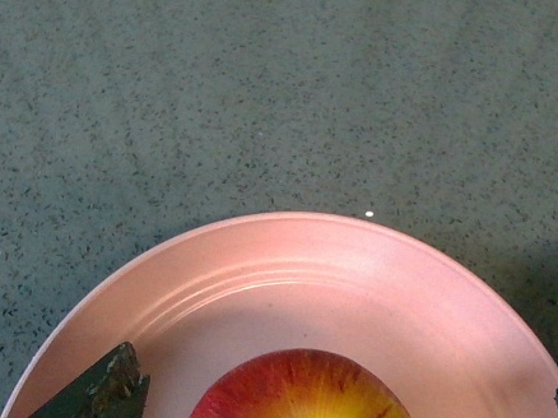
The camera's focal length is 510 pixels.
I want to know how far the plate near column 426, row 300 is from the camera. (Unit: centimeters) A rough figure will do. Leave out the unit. 20
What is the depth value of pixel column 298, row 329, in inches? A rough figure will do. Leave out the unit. 8
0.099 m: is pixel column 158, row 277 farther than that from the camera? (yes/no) Yes.
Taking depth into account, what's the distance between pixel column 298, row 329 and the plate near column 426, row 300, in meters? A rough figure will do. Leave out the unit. 0.05
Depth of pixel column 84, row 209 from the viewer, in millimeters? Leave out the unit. 237
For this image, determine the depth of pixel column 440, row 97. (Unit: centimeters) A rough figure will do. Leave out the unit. 30
